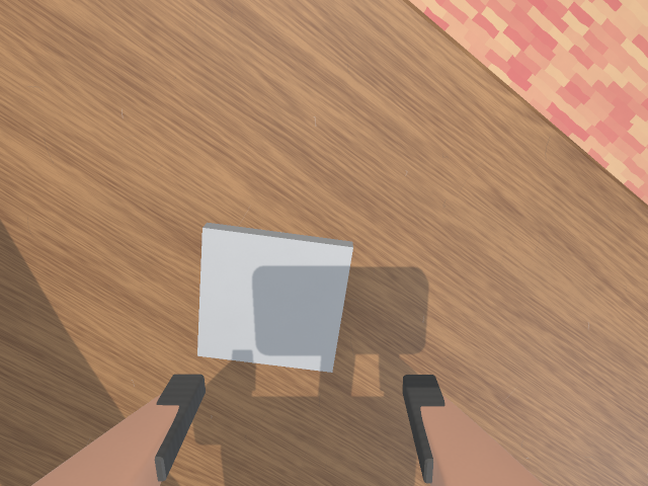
1. More than 17 centimetres between the camera and the tile located at column 271, row 297?
Options: Yes | No
Yes
2. Tell me how far it is between the tile located at column 271, row 297 and pixel column 39, row 194.
Options: 24 centimetres | 46 centimetres | 12 centimetres
12 centimetres
3. So how far away from us is pixel column 589, row 425 in this picture?
Options: 3 centimetres | 12 centimetres | 6 centimetres | 26 centimetres
26 centimetres
4. What's the camera's distance to pixel column 408, row 456?
Options: 48 centimetres | 27 centimetres
27 centimetres
5. Which is farther from the spot the photo was taken from, pixel column 633, row 88 or pixel column 39, row 194?
Options: pixel column 633, row 88 | pixel column 39, row 194
pixel column 633, row 88
6. Is pixel column 545, row 5 in front of pixel column 629, row 279, as seen from the camera?
Options: Yes | No
No
7. From pixel column 633, row 88, how far is pixel column 39, row 316?
Options: 120 centimetres | 85 centimetres | 239 centimetres | 169 centimetres
120 centimetres
8. Work out how far pixel column 39, row 316 is from the camera's viewpoint.
Options: 24 centimetres | 6 centimetres | 12 centimetres
24 centimetres
